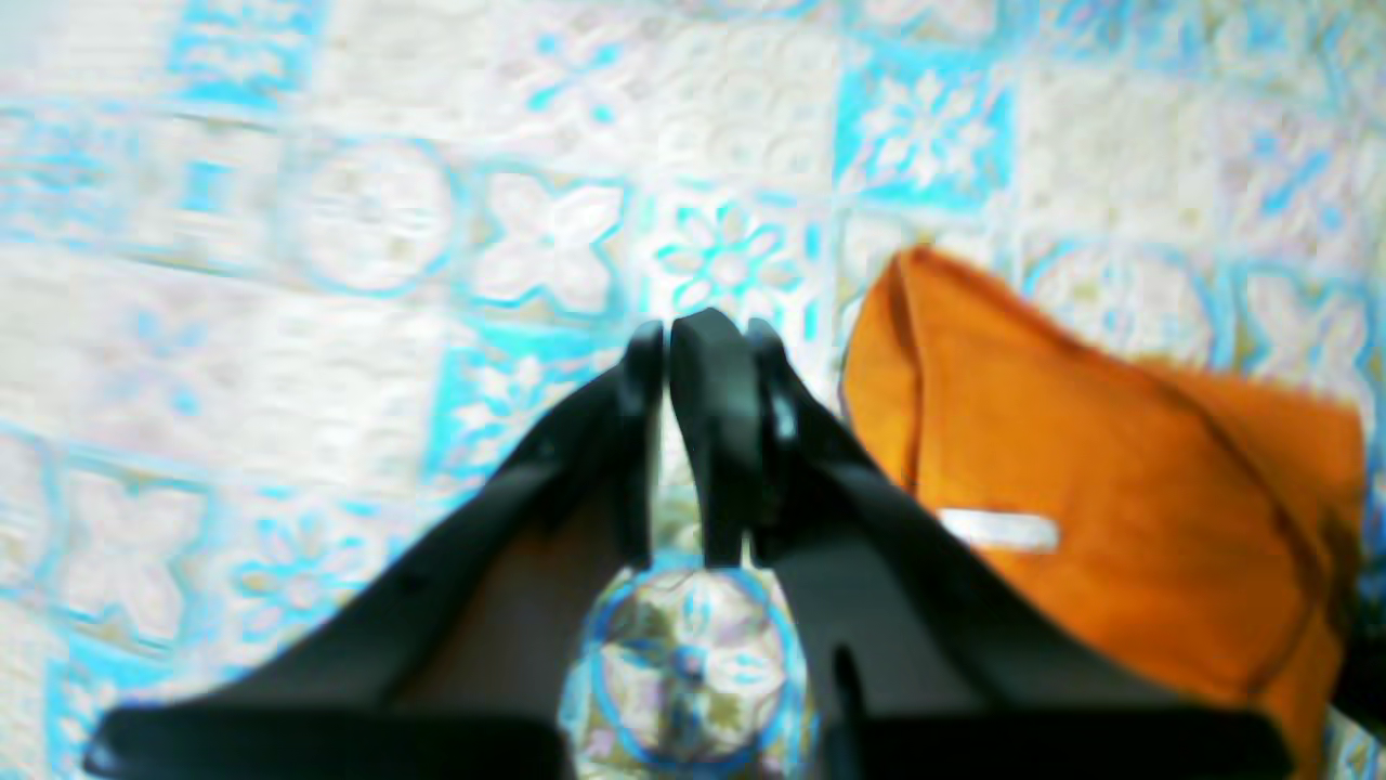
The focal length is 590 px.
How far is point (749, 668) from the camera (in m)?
0.24
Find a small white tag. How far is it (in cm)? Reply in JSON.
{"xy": [998, 529], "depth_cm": 24.4}
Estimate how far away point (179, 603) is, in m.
0.25
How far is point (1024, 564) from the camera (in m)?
0.24
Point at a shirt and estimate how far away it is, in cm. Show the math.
Location: (1083, 456)
Endpoints: (850, 414), (1335, 597)
Size in pixels = √((1335 - 850)² + (597 - 414)²) = 518 px
True size ≈ 20.9 cm
Distance = focal length · true size / size in pixels = 590 · 20.9 / 518 = 23.8 cm
